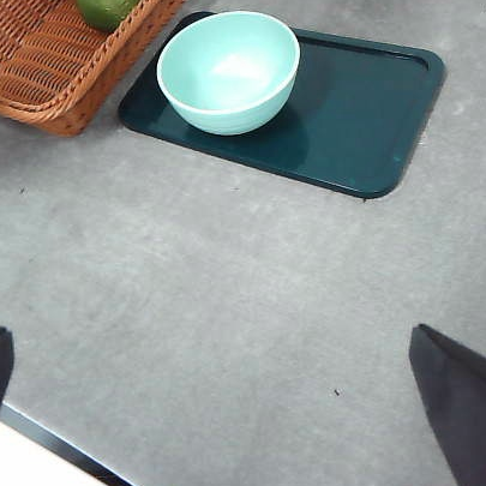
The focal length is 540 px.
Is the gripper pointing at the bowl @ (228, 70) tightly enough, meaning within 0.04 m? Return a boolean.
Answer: true
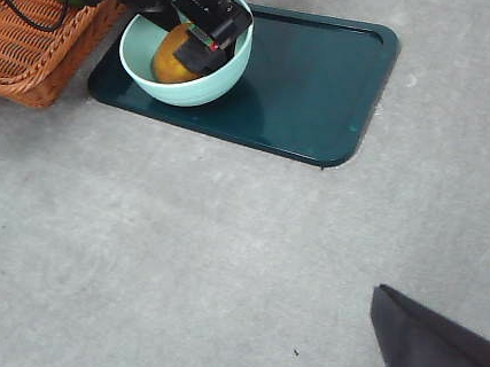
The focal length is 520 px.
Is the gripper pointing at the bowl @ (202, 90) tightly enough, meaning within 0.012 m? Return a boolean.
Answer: false
